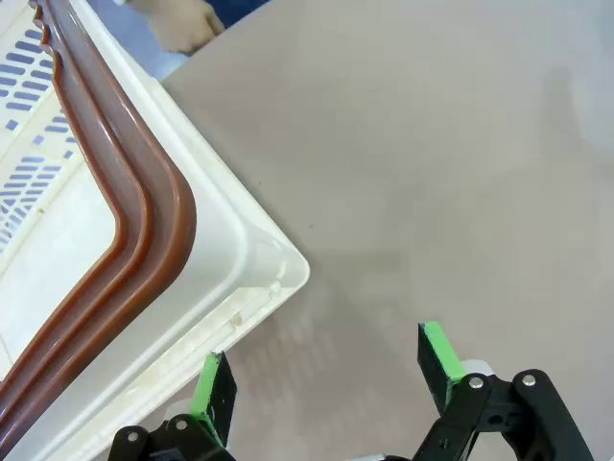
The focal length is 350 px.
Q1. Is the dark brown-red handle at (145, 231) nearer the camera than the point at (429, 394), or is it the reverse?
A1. dark brown-red handle at (145, 231)

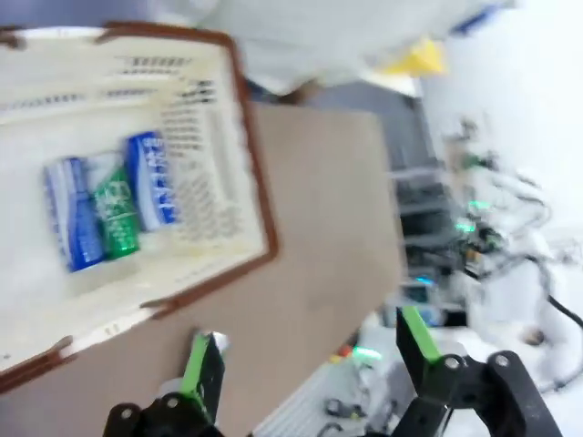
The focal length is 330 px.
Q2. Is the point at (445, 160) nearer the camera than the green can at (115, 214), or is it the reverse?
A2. green can at (115, 214)

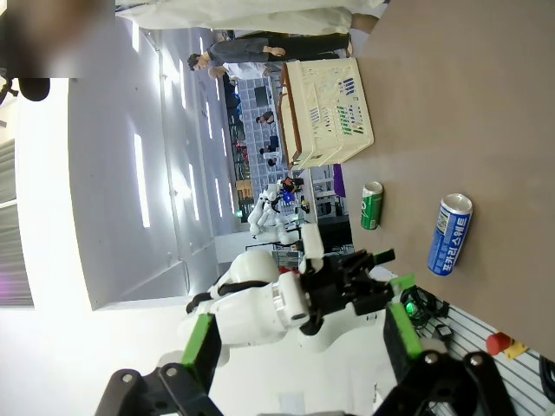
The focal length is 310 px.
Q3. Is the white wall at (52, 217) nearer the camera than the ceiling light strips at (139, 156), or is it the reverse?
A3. white wall

